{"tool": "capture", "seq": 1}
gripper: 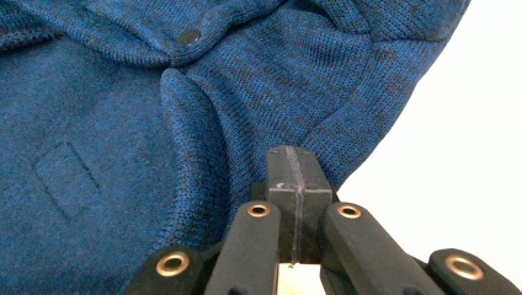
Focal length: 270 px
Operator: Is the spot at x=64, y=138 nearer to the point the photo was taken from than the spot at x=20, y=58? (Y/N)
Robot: Y
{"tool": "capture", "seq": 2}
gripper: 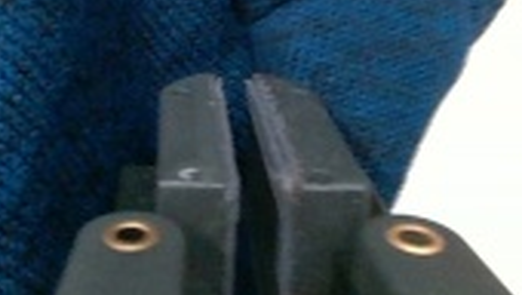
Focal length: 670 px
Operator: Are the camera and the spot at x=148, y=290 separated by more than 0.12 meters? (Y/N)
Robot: N
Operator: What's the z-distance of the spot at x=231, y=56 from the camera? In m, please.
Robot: 0.122 meters
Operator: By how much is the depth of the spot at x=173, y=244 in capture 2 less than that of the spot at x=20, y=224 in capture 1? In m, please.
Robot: 0.022 meters
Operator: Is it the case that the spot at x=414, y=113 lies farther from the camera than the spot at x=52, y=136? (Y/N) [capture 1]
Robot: Y
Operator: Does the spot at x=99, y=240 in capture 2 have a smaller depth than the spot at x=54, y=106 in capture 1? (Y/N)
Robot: Y
